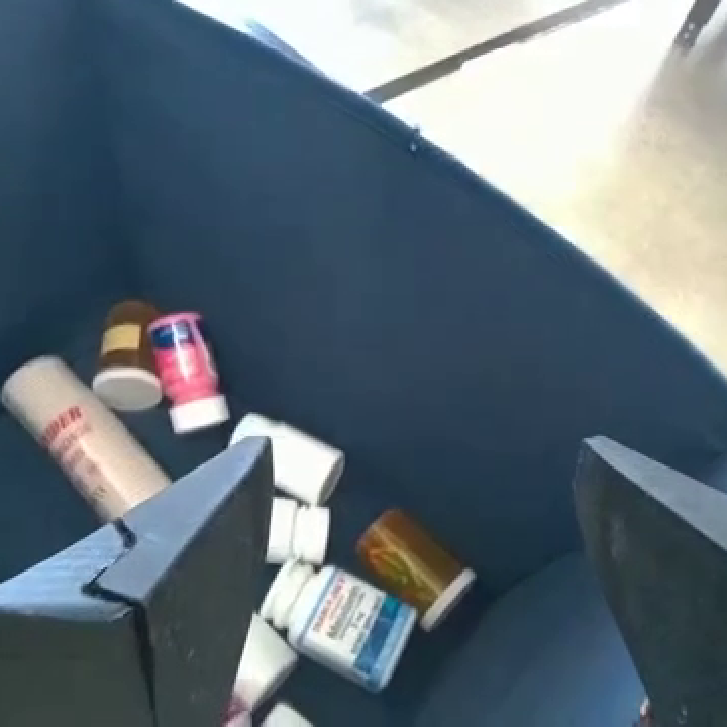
**Question:** The white bottle @ (348, 622), length end to end?
Options: 8.1 centimeters | 16.5 centimeters
**Answer:** 8.1 centimeters

**Question:** Tell me if the white bottle @ (348, 622) is wider than 9 centimeters.
Options: Yes | No
**Answer:** No

**Question:** Which one is closer to the lens, the white bottle @ (348, 622) or the white cap @ (204, 412), in this image?
Options: the white cap | the white bottle
**Answer:** the white bottle

